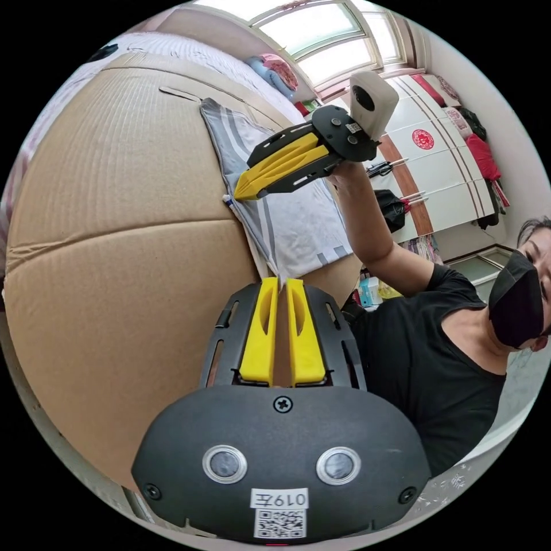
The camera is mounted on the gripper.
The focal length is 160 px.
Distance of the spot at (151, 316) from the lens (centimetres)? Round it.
approx. 12 centimetres
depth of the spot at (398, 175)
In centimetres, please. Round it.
approx. 174 centimetres
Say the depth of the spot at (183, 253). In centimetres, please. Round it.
approx. 16 centimetres
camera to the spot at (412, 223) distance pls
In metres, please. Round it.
approx. 1.86 metres
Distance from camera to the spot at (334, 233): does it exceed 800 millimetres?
no
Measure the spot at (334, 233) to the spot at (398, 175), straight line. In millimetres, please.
approx. 2411 millimetres
